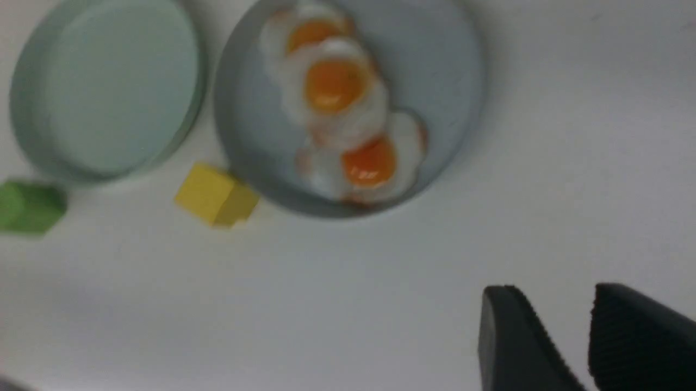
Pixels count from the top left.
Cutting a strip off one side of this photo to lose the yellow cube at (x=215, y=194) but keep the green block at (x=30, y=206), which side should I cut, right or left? right
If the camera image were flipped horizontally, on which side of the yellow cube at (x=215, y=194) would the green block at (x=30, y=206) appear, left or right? right
